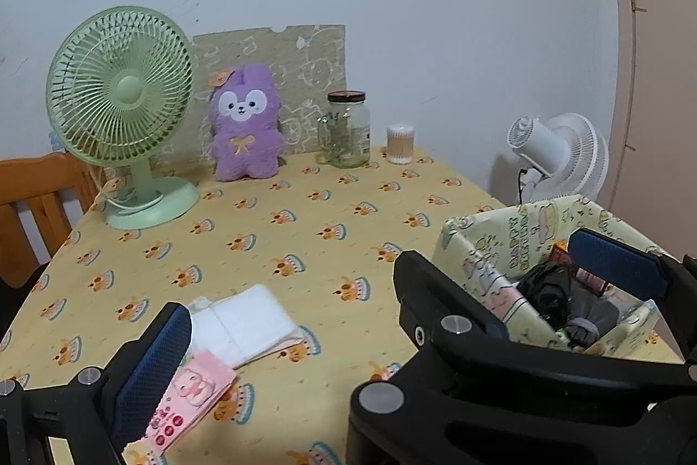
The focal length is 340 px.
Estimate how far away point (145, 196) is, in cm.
50.8
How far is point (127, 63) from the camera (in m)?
0.345
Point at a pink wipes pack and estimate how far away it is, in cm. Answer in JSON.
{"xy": [205, 377], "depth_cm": 22.3}
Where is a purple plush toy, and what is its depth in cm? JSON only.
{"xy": [247, 143], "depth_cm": 58.3}
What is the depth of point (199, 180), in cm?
61.9
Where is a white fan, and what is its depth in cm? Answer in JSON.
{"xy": [566, 152], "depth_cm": 65.3}
